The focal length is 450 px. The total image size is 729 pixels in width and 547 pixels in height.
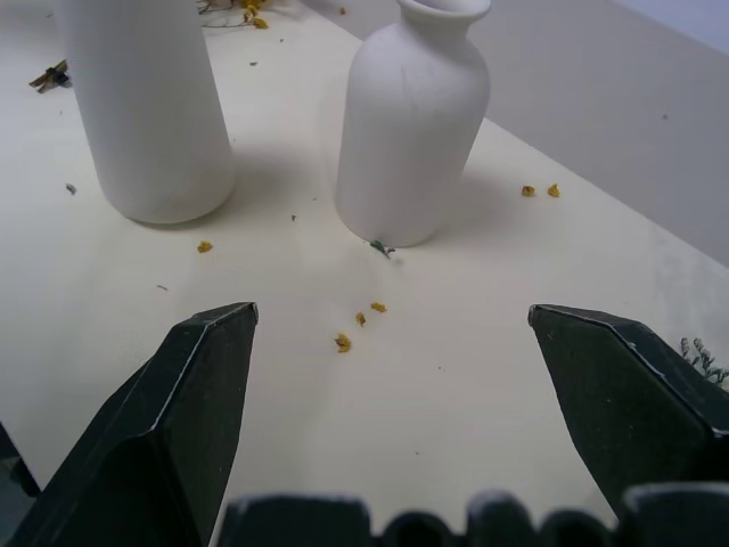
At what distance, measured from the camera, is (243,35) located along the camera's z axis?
1.534 ft

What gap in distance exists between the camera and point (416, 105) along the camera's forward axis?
0.226 metres

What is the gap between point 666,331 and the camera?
323mm

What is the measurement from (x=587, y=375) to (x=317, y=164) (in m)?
0.304

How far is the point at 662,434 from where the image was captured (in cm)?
6.4

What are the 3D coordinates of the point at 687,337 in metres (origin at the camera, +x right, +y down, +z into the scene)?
(0.238, 0.047, 0.322)

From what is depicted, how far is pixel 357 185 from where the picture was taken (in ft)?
0.873

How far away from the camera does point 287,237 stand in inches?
12.08

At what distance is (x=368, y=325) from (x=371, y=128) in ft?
0.380

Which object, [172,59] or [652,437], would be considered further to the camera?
[172,59]

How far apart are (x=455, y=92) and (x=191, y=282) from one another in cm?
18.3

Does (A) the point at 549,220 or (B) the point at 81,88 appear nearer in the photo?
(B) the point at 81,88

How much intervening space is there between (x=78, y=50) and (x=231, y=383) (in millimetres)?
200

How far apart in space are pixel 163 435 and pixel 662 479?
0.070 metres

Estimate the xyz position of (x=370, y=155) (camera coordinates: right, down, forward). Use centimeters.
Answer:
(0.6, -6.4, 24.7)

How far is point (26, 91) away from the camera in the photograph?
13.69 inches

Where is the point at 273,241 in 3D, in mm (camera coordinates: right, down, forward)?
(-57, -21, 302)

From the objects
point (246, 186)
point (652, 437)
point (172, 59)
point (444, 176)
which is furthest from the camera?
point (246, 186)

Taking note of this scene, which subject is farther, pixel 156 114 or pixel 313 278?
pixel 313 278

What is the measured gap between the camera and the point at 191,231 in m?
0.293

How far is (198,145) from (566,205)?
306 mm

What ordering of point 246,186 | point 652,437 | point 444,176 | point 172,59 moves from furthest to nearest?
point 246,186
point 444,176
point 172,59
point 652,437

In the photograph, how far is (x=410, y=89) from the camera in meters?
0.224
